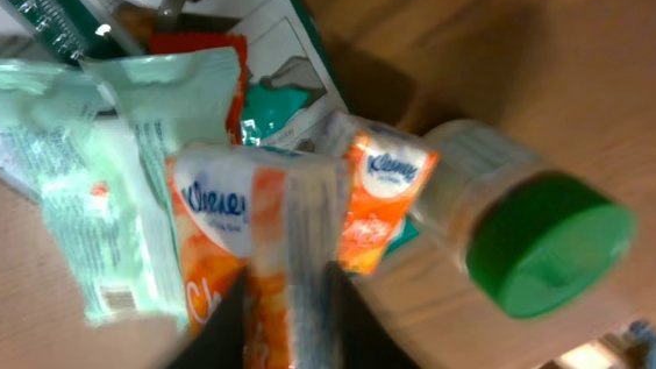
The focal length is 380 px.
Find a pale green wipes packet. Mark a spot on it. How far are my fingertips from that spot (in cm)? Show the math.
Where the fingertips would meet: pixel (284, 296), depth ~ 9.5 cm
Pale green wipes packet: pixel (70, 149), depth ~ 12.4 cm
Forward = object depth - fingertip depth = 12.4 - 9.5 = 2.9 cm
Right of the fingertips ~ -7.1 cm
Down from the fingertips ~ -3.8 cm
Distance = sqrt(forward**2 + right**2 + down**2) = sqrt(2.9**2 + (-7.1)**2 + (-3.8)**2) = 8.6 cm
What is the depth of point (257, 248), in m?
0.08
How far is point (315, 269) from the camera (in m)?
0.08
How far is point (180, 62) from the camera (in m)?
0.12
